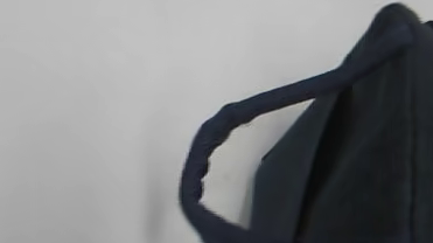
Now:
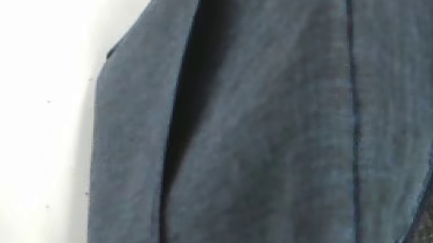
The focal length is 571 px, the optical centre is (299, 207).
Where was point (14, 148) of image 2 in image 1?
[210, 179]
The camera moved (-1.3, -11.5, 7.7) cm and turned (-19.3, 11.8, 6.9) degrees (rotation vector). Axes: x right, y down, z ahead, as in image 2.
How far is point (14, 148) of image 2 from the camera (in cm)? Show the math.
Match in image 1: (210, 179)
Lens distortion: small
Without the rotation = (210, 179) rotated by (19.3, -11.8, -6.9) degrees = (55, -12)
Parallax in y = -12 − 148 = -160 px
Pixels from centre = -12 − 207 = -219 px
Depth = (focal length × move down − pixels from centre × move ahead) / parallax = (571 × (-11.5) − (-219) × 7.7) / (-160) = (-6566.5 − (-1686.3)) / (-160) = -4880.2 / (-160) = 30.5 cm
